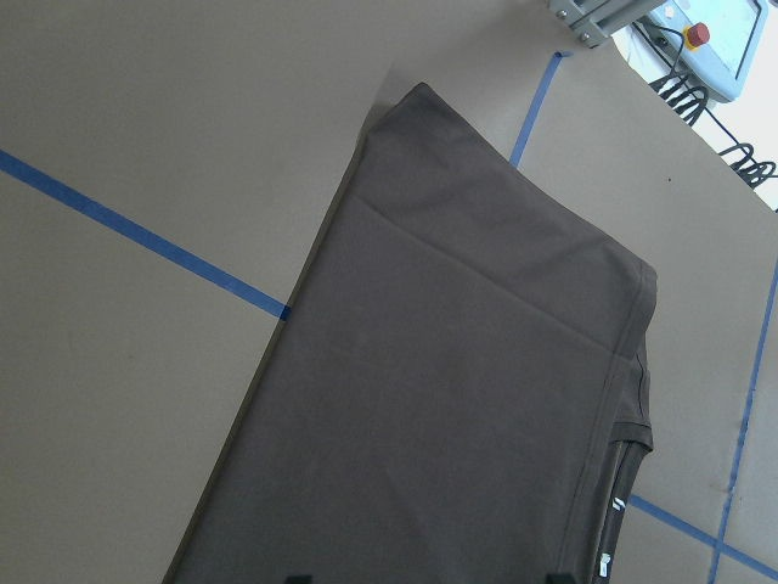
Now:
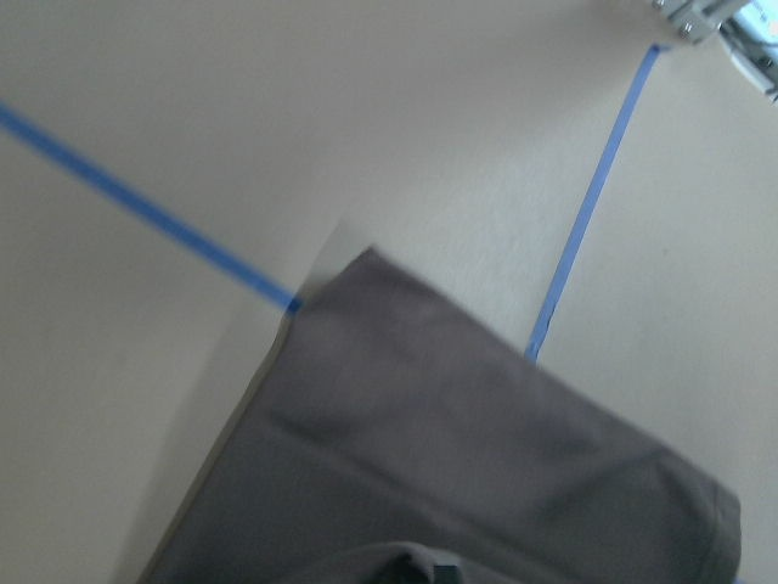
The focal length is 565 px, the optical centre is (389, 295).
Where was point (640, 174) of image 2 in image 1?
[541, 170]
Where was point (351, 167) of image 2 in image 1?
[304, 183]
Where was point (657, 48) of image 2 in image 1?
[560, 54]
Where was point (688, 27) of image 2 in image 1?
[586, 35]
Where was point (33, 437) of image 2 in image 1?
[69, 426]
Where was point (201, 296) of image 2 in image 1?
[189, 303]
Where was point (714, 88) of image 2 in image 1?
[607, 86]
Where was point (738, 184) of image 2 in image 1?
[622, 171]
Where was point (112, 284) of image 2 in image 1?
[117, 299]
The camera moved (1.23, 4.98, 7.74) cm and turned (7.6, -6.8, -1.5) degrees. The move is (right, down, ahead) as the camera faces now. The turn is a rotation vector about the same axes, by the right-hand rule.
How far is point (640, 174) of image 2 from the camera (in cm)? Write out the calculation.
Same point in image 1: (541, 170)
Lens distortion: small
With the camera's turn undone = (541, 170) rotated by (-7.6, 6.8, 1.5) degrees = (614, 248)
Shift in y = 248 - 174 = 74 px
Pixels from centre = 248 - 295 = -47 px
Depth = (focal length * move down - pixels from centre * move ahead) / shift = (565 * 4.98 - (-47) * 7.74) / 74 = (2813.7 - (-363.78)) / 74 = 3177.48 / 74 = 42.9 cm
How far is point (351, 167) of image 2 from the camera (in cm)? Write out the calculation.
Same point in image 1: (304, 183)
Lens distortion: small
With the camera's turn undone = (304, 183) rotated by (-7.6, 6.8, 1.5) degrees = (375, 259)
Shift in y = 259 - 167 = 92 px
Pixels from centre = 259 - 295 = -36 px
Depth = (focal length * move down - pixels from centre * move ahead) / shift = (565 * 4.98 - (-36) * 7.74) / 92 = (2813.7 - (-278.64)) / 92 = 3092.34 / 92 = 33.6 cm
